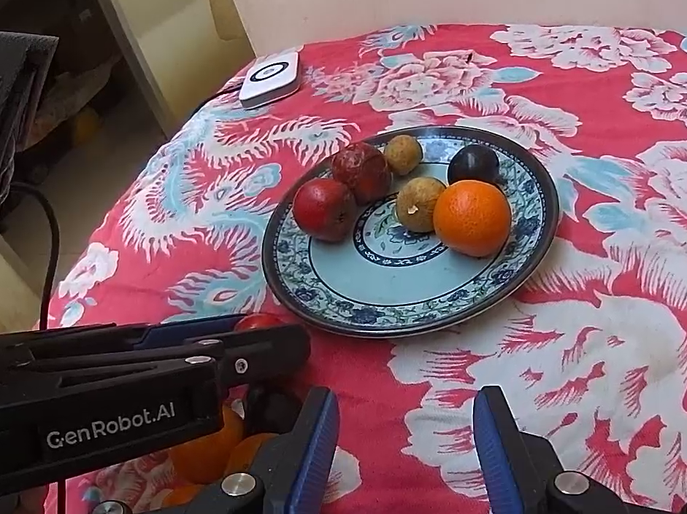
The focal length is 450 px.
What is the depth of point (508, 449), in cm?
9.0
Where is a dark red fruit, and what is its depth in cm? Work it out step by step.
Location: (324, 203)
Opposite edges: (294, 197), (353, 219)
Size in pixels = √((353 − 294)² + (219 − 197)²) = 63 px
True size ≈ 3.2 cm
Depth = focal length × true size ÷ size in pixels = 450 × 3.2 ÷ 63 = 22.9 cm
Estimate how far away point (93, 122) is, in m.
2.205
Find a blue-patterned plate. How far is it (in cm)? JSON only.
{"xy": [385, 282], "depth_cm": 20.6}
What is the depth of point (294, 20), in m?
0.443
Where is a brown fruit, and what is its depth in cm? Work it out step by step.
Location: (417, 196)
Opposite edges: (410, 229), (425, 176)
Size in pixels = √((425 − 410)² + (229 − 176)²) = 55 px
True size ≈ 2.6 cm
Depth = focal length × true size ÷ size in pixels = 450 × 2.6 ÷ 55 = 21.3 cm
